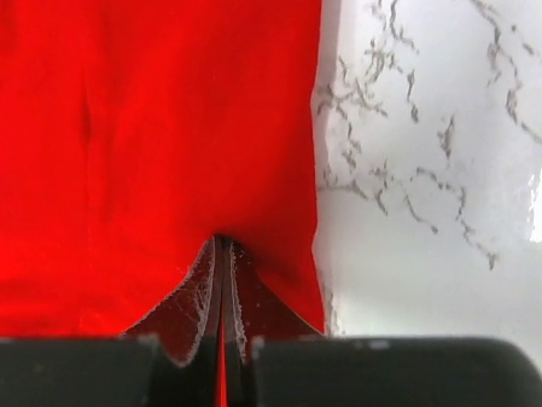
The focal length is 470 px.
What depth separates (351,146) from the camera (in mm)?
132

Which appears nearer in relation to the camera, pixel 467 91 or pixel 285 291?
pixel 467 91

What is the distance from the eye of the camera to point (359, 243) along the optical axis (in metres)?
0.14

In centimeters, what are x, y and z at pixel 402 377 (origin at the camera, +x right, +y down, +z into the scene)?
(0.9, 1.2, 3.4)

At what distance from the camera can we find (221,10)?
119mm

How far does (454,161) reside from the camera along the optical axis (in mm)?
124

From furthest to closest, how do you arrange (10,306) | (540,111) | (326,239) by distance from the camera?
(10,306), (326,239), (540,111)

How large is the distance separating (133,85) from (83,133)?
0.03 m

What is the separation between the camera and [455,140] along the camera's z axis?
0.12m

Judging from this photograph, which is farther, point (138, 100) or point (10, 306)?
point (10, 306)

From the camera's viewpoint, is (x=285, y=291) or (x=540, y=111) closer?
(x=540, y=111)

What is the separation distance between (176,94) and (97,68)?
26mm

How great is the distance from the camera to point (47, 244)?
16.9cm

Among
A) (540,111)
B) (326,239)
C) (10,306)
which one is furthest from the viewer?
(10,306)

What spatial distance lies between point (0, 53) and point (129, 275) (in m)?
0.09

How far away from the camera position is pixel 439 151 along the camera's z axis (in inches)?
4.89

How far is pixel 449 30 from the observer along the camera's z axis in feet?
0.38

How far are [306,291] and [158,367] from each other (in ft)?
0.36

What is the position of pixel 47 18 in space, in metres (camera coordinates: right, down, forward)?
(-0.066, -0.054, 0.131)

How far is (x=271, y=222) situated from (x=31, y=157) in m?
0.08

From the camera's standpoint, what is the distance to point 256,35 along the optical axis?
12.1 centimetres

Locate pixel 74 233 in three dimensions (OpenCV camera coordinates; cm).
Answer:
(-7.0, 1.1, 16.4)

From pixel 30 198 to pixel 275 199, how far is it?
0.295ft
